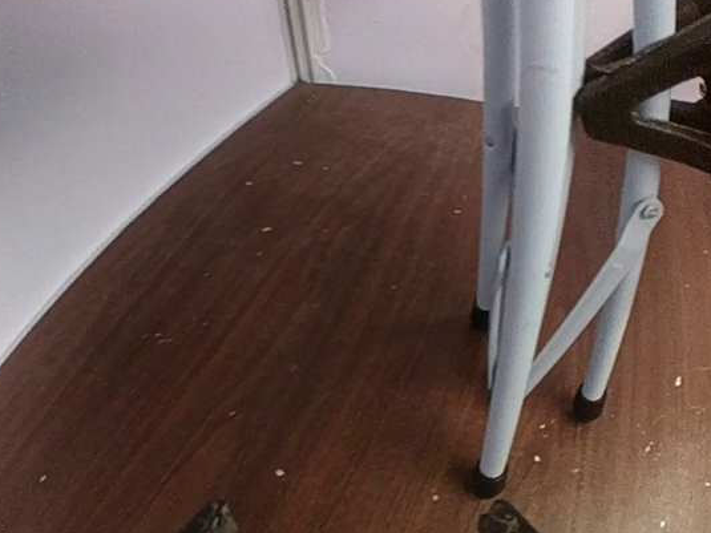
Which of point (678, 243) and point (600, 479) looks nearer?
point (600, 479)

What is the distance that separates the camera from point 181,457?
0.820 feet

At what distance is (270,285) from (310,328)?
0.058 metres

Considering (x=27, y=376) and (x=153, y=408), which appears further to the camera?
(x=27, y=376)

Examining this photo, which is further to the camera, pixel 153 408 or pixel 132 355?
pixel 132 355

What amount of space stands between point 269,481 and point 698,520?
0.859 feet

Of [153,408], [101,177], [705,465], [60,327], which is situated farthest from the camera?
[101,177]

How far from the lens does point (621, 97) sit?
0.348 ft

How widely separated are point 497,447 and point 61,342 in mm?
351

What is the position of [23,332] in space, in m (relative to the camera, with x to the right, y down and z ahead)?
(-0.314, 0.058, 0.340)

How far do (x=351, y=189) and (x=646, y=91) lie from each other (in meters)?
0.342

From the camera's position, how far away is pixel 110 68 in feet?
1.304

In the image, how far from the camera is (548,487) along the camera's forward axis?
216mm

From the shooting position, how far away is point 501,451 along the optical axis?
0.192 metres

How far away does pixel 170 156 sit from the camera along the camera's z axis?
507 millimetres

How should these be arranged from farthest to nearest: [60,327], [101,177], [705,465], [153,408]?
[101,177] → [60,327] → [153,408] → [705,465]

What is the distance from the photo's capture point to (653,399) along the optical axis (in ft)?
0.797

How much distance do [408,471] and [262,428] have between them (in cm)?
9.4

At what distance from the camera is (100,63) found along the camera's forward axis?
383 mm

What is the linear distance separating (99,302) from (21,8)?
0.288 metres

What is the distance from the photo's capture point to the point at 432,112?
539mm

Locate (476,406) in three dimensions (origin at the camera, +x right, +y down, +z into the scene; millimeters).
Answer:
(75, 85, 259)

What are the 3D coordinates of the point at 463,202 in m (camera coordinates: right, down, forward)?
(0.099, -0.059, 0.402)
